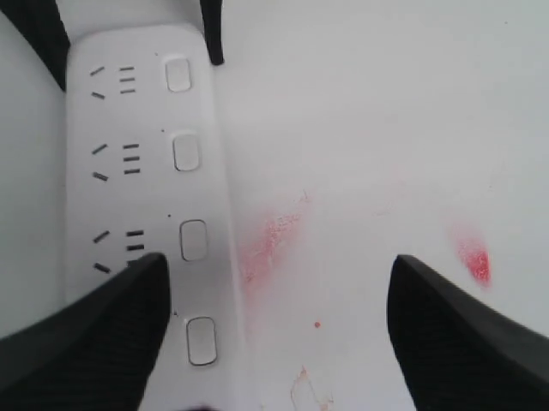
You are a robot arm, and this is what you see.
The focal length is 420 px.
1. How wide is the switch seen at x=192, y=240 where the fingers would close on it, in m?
0.012 m
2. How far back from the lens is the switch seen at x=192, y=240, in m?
0.188 m
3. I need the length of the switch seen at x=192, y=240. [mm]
18 mm
